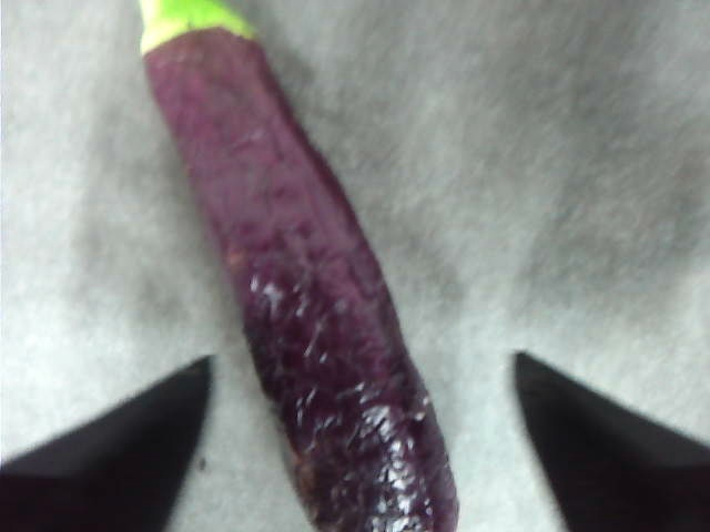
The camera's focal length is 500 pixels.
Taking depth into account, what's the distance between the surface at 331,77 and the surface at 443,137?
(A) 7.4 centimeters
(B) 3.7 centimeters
(B)
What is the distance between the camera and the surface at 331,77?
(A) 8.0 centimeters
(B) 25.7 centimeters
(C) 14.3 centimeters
(C)
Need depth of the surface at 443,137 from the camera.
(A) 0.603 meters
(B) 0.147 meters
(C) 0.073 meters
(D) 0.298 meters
(B)
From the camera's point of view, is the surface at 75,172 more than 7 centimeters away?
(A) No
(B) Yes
(B)
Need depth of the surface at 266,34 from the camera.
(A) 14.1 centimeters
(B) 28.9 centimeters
(A)
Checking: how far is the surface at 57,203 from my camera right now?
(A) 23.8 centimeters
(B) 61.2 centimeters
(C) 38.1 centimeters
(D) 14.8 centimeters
(D)
